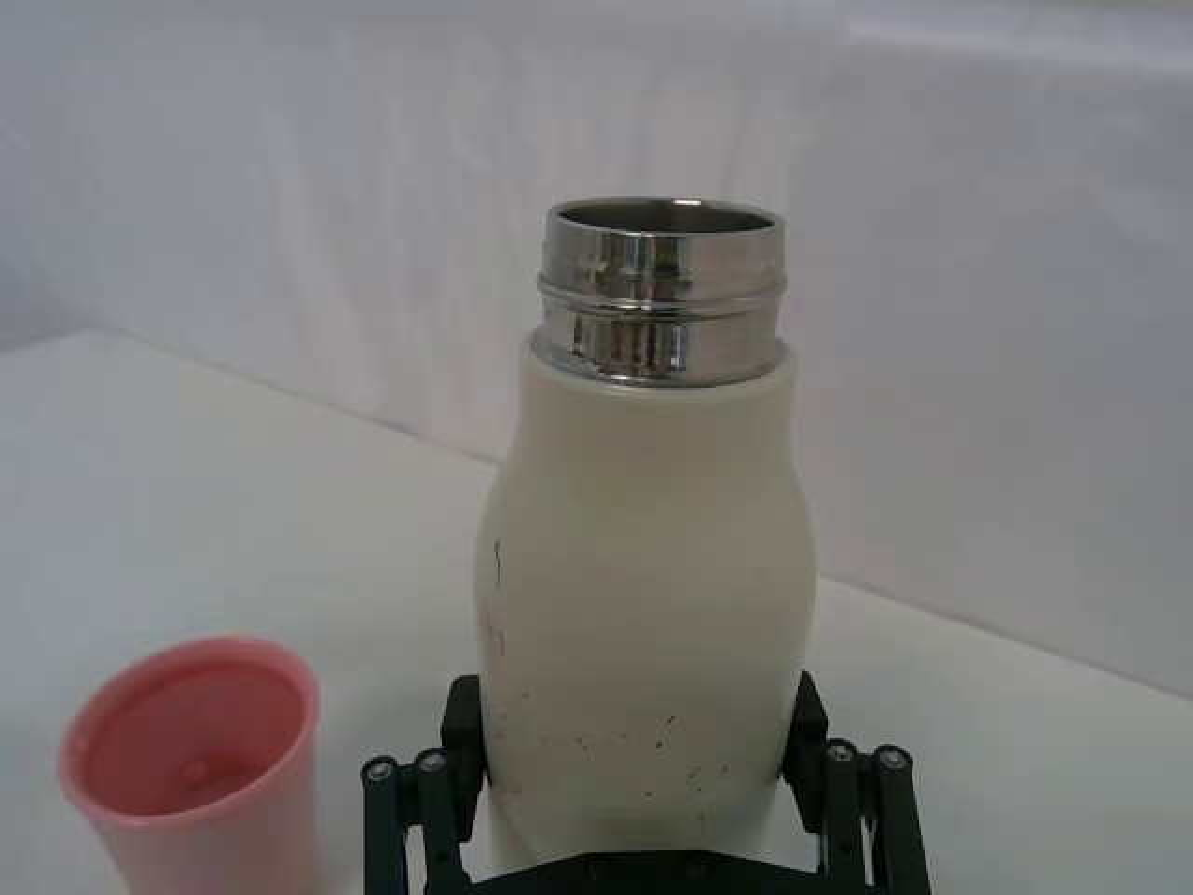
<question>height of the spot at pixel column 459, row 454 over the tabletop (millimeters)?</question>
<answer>Its height is 0 mm.</answer>
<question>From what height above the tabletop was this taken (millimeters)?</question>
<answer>The camera is at 268 mm.</answer>
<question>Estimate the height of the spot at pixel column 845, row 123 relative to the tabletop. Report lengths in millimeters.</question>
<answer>Its height is 246 mm.</answer>
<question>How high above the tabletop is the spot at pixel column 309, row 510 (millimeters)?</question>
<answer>It's 0 mm up.</answer>
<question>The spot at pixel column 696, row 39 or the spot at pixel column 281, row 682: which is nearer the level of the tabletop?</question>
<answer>It's the spot at pixel column 281, row 682.</answer>
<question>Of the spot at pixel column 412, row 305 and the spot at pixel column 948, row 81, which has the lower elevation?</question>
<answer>The spot at pixel column 412, row 305 is lower.</answer>
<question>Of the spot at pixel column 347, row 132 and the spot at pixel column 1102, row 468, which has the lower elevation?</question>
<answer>It's the spot at pixel column 1102, row 468.</answer>
